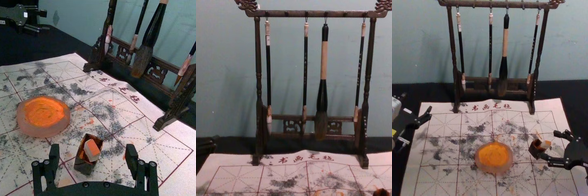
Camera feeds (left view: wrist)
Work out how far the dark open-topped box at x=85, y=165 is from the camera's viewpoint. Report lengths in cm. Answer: ~20.3 cm.
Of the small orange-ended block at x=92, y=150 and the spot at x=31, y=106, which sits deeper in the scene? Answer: The spot at x=31, y=106.
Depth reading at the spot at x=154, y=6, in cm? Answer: ~43.3 cm.
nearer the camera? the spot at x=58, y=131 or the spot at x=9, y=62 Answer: The spot at x=58, y=131.
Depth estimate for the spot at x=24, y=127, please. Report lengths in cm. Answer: ~25.2 cm.
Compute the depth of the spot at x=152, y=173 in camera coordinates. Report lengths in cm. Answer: ~13.2 cm.
